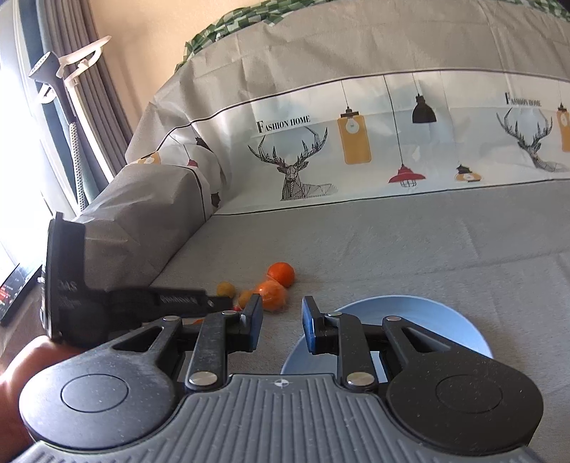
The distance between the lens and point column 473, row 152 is 0.459 m.
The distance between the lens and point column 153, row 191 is 0.453 m.
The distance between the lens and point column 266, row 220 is 0.524 m.
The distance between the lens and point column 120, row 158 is 0.850 m.
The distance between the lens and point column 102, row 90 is 0.726 m.
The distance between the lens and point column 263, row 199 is 0.595 m.
